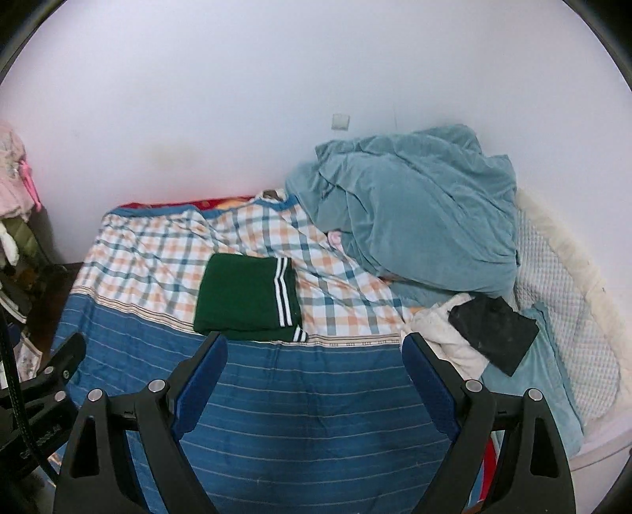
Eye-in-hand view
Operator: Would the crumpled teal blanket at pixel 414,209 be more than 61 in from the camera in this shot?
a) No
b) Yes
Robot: a
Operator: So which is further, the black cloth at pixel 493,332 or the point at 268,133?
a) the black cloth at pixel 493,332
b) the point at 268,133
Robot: b
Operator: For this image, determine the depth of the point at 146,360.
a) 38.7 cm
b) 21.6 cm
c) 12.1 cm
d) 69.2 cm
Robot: d
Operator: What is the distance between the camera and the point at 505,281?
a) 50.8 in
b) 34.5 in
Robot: b
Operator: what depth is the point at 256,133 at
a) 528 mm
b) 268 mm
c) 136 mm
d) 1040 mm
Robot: d
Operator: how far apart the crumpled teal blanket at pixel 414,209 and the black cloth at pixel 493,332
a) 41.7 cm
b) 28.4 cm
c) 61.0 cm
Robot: c
